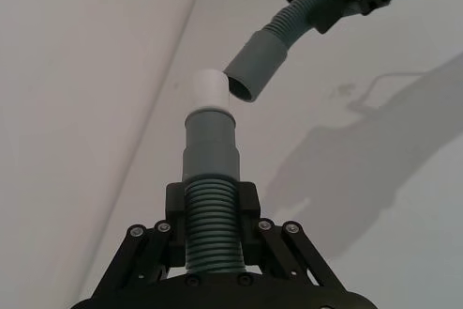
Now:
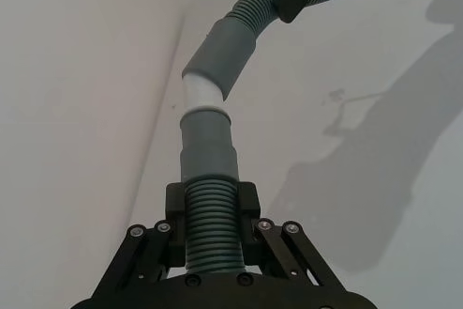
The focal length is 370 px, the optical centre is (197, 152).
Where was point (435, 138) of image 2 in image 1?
[454, 146]
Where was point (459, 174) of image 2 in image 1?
out of view
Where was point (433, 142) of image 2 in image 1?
[452, 150]
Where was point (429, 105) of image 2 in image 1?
[454, 112]
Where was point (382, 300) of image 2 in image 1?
[374, 302]
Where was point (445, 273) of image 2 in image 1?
[444, 285]
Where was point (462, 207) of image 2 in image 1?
out of view
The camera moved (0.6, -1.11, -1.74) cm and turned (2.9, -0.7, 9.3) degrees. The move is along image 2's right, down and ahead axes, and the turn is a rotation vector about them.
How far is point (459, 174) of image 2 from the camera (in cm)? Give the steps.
Match in image 1: out of view, so can't triangulate
Depth by eye ≈ 26.5 cm
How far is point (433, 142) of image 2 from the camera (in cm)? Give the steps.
Match in image 1: (452, 150)
Lens distortion: small
Without the rotation = (452, 150) rotated by (-2.9, 0.7, -9.3) degrees = (456, 127)
Shift in x = 456 - 433 = 23 px
Pixels from centre = 456 - 197 = 259 px
Depth = (focal length × move right - pixels from centre × move ahead) / shift = (370 × 0.6 - 259 × (-1.74)) / 23 = (222 - (-450.66)) / 23 = 672.66 / 23 = 29.2 cm
